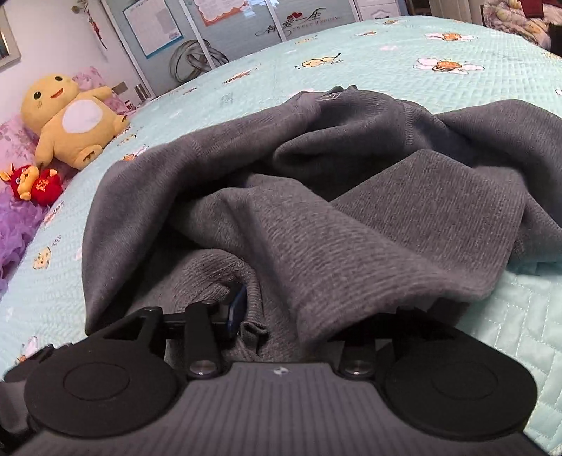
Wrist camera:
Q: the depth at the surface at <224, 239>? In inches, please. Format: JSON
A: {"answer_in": 5.8}
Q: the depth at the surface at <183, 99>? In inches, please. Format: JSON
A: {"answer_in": 34.6}
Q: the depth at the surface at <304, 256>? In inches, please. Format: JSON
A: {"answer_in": 3.6}
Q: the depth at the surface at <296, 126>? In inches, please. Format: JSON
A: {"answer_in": 7.5}
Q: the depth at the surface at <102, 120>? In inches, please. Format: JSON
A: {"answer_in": 37.9}
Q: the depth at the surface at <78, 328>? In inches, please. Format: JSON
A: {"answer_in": 9.0}
